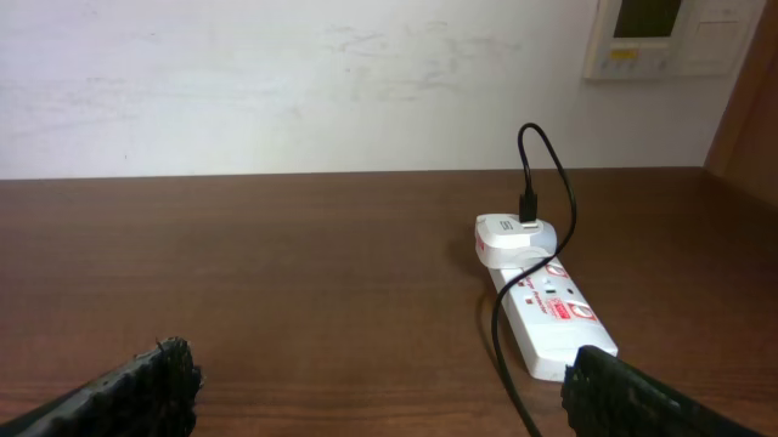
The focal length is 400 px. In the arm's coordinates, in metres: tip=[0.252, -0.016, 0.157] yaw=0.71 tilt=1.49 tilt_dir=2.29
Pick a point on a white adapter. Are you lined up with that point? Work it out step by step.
White adapter: pixel (552, 319)
Spot straight below the gripper: below the picture
Offset right in the picture ≈ 0.126 m
Offset up in the picture ≈ 0.162 m
Picture right, in the arm's axes = (cos(yaw), sin(yaw)) = (cos(0.71), sin(0.71)) = (0.758, 0.652)
Picture up, in the arm's axes = (-sin(yaw), cos(yaw)) = (-0.652, 0.758)
Move = offset right * picture right + offset up * picture up = 0.126 * (0.758, 0.652) + 0.162 * (-0.652, 0.758) = (-0.010, 0.205) m
New position = tip + move = (0.252, -0.016) + (-0.010, 0.205) = (0.242, 0.189) m
Distance to move = sqrt((-0.010)^2 + 0.205^2) = 0.205 m
Lined up (within 0.02 m)? 0.205 >= 0.02, so no
